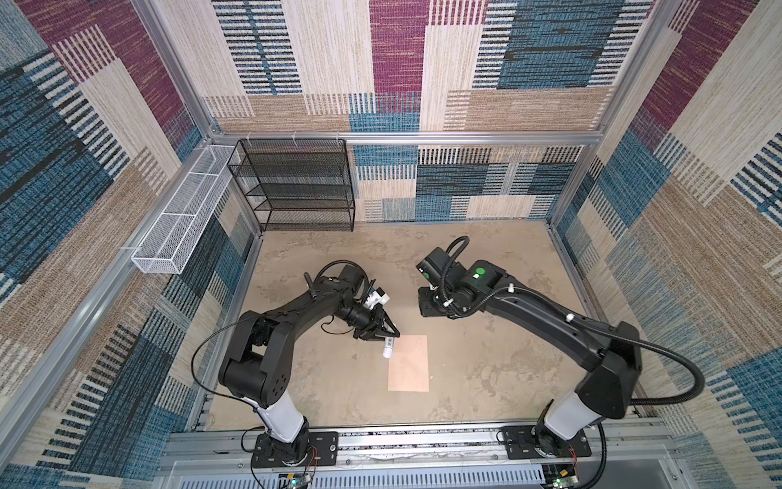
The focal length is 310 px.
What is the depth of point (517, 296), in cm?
50.4
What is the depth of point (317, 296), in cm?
61.6
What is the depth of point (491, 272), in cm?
54.7
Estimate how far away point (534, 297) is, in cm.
49.9
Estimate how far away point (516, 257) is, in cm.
112.1
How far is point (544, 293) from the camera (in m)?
1.024
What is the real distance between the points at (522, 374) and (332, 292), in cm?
58.8
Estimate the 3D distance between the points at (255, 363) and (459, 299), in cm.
35.1
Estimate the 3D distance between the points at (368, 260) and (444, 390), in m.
0.510
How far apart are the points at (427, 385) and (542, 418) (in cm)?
29.0
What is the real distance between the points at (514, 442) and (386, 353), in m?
0.373
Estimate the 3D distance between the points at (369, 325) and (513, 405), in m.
0.440
